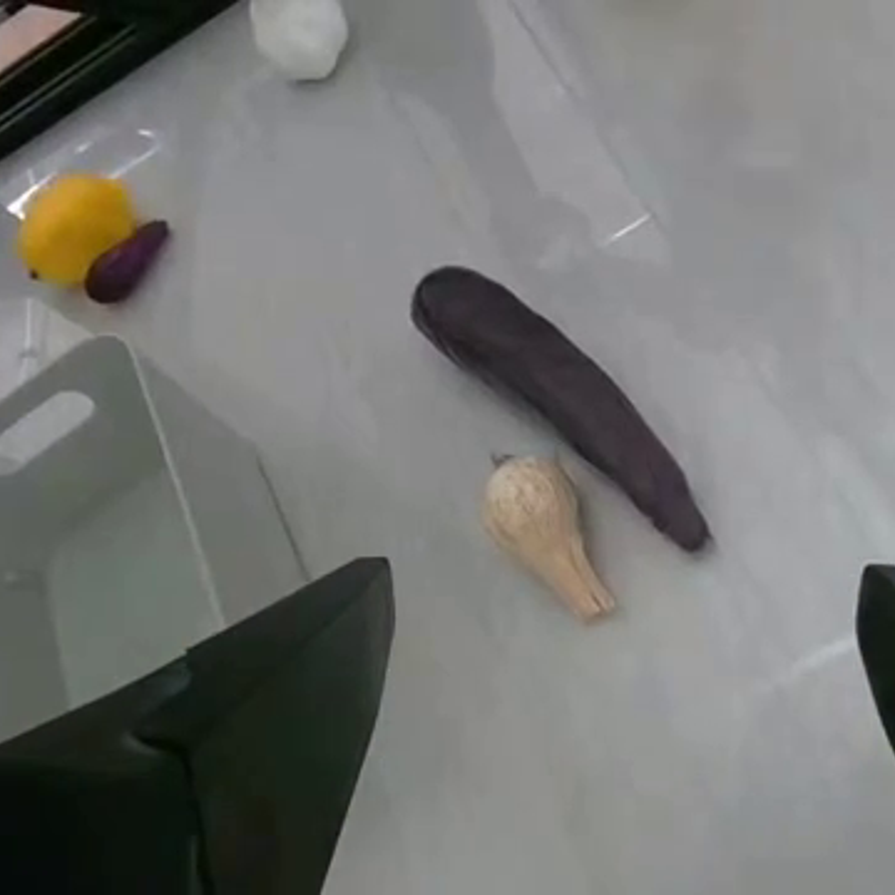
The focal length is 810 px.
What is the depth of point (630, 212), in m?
0.369
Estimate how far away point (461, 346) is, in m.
0.329
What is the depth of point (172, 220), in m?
0.488
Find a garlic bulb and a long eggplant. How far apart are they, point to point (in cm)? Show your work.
Garlic bulb: at (550, 533), depth ≈ 29.0 cm
Long eggplant: at (555, 399), depth ≈ 30.9 cm
Gap across the image ≈ 4.9 cm
Depth gap = 30.9 − 29.0 = 1.9 cm
Distance = √(gap across the image² + depth gap²) = √(4.9² + 1.9²) = 5.3 cm
